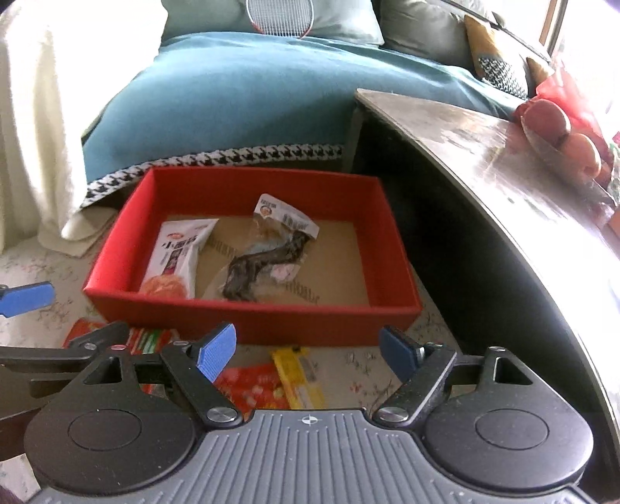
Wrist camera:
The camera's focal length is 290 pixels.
Pixel column 328, row 70 sits deeper in the scene than pixel column 166, row 78, by 65 millimeters.
The estimated depth of pixel column 320, row 50 from the camera is 508 millimeters.
From pixel column 285, row 104 to pixel column 393, row 77 it is 213 millimeters.
Measured from the camera, the closer of pixel column 231, row 256 and pixel column 264, row 463 is pixel column 264, row 463.
The z-distance from the camera to pixel column 285, row 104 is 319 millimeters.
The camera depth at pixel column 393, row 77 is 391 millimeters.
A string stretched from pixel column 264, row 463 to pixel column 328, row 70 would measure 436 millimeters.
